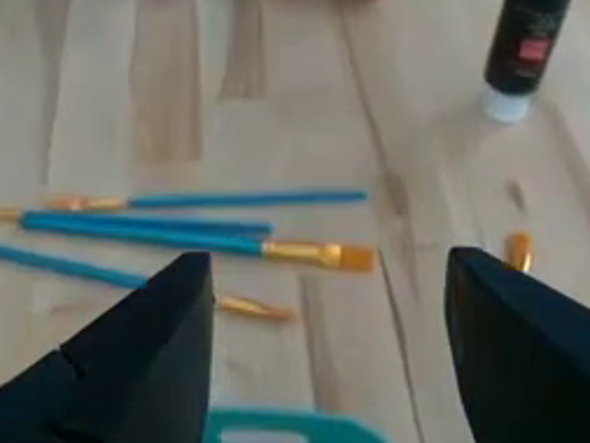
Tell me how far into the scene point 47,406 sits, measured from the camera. Point 47,406 has a depth from the camera of 2.6 in.
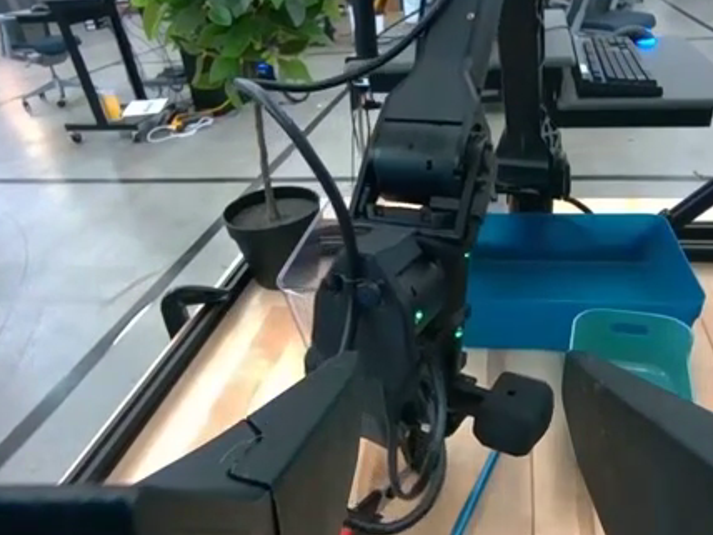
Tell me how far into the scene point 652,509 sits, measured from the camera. Point 652,509 has a depth from the camera of 2.8 in.
